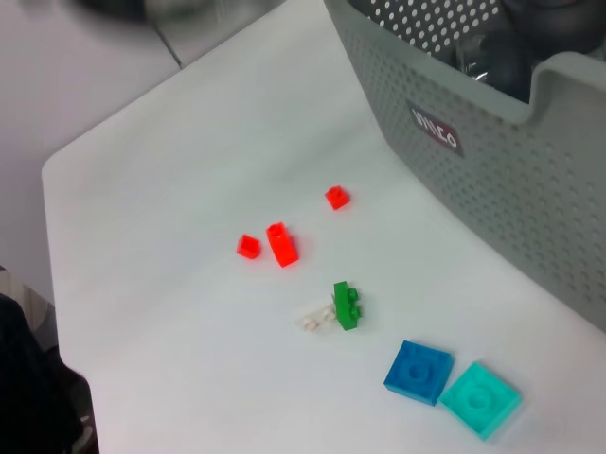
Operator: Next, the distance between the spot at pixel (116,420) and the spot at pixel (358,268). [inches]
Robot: Looks like 8.5 inches.
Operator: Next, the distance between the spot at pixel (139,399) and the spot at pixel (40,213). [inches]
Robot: Looks like 19.5 inches.
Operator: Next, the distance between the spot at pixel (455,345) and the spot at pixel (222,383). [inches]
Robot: Looks like 6.7 inches.
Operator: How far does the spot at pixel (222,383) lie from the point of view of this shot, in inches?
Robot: Roughly 16.4 inches.
